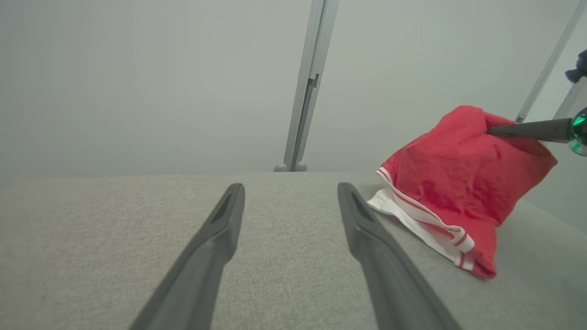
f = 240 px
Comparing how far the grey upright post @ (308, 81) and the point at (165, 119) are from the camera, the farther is the grey upright post @ (308, 81).
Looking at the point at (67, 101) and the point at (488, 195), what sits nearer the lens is the point at (488, 195).
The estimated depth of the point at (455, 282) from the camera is 0.23 m.
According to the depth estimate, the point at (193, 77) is 0.53 m from the camera.
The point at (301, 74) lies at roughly 0.62 m from the camera.
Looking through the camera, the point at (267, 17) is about 0.53 m away.
